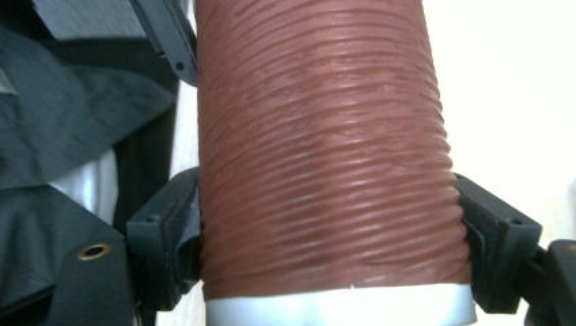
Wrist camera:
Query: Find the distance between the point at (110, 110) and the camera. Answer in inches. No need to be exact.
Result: Depth: 11 in.
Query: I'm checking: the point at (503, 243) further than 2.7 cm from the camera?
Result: Yep.
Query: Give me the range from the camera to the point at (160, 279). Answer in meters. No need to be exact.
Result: It's about 0.07 m away.
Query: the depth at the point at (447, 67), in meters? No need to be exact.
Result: It's roughly 0.21 m from the lens.
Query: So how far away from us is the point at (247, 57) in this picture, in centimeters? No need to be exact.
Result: 7 cm or so.
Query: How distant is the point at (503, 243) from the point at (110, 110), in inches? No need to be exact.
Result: Roughly 12 in.
